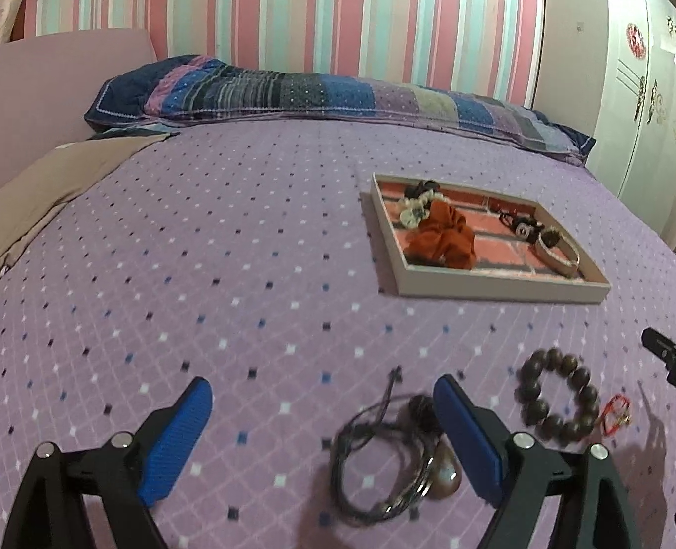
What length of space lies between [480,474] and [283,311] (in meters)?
0.215

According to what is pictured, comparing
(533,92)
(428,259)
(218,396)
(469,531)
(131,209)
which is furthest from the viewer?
(533,92)

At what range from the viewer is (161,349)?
8.25 inches

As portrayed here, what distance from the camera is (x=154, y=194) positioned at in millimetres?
438

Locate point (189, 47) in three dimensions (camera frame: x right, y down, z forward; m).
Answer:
(-0.786, -1.275, 1.174)

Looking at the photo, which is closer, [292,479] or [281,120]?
[292,479]

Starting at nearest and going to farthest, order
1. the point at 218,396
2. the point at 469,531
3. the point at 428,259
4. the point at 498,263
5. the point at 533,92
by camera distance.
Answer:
the point at 469,531 < the point at 218,396 < the point at 428,259 < the point at 498,263 < the point at 533,92

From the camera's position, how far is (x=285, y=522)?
0.418 feet

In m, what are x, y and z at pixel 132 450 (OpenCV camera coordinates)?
(-0.054, 0.046, 0.057)

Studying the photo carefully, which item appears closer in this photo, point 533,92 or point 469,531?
point 469,531

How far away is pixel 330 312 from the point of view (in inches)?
10.37

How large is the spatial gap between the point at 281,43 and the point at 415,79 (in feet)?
2.439

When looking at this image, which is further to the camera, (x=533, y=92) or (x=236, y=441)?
(x=533, y=92)

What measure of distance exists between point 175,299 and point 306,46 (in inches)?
62.80

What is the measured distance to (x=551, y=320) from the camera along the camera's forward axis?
0.279m

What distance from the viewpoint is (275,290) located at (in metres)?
0.280

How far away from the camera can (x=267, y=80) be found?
0.974 m

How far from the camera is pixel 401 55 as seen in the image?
1.313 m

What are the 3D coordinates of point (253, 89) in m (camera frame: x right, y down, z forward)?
(-0.288, -0.665, 0.907)

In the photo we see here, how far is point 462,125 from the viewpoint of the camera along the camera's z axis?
0.979 metres

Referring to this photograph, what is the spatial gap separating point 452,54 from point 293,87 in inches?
41.36

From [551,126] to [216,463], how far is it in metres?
1.863

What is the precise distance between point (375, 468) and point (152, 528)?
0.505 ft
